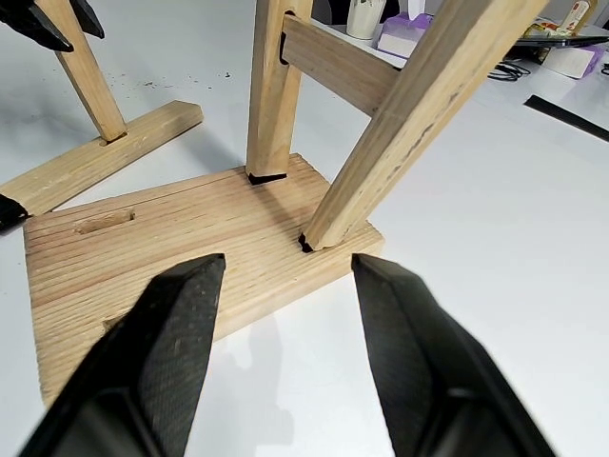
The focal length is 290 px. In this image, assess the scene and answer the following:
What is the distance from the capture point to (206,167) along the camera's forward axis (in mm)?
285

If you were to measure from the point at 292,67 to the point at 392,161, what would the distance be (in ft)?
0.372

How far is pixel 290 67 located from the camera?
0.664ft

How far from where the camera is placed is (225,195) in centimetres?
23.0

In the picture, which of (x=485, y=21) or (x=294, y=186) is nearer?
(x=485, y=21)

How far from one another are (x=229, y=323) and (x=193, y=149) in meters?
0.209

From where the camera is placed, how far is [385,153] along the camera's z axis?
140mm

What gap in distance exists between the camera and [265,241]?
0.203 metres

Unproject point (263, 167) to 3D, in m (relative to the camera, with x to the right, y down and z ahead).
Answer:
(-0.031, -0.064, 0.239)

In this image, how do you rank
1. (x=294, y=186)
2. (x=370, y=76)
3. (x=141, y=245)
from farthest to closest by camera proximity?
(x=294, y=186) > (x=141, y=245) > (x=370, y=76)

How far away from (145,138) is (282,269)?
204 mm

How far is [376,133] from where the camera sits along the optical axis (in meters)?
0.139

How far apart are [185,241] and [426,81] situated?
0.163 meters

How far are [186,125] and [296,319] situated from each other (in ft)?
0.820

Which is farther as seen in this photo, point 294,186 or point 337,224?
point 294,186

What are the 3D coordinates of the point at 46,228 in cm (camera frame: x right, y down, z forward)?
(-16.8, -1.1, 19.1)

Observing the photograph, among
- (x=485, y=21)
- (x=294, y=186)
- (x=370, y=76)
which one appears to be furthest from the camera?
(x=294, y=186)

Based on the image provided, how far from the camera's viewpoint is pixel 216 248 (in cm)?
19.3

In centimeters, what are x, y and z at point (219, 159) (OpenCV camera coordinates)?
(-8.3, -8.7, 29.6)

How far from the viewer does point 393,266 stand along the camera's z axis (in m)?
0.087

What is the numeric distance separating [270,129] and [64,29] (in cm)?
16.1

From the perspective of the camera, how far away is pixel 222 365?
167mm
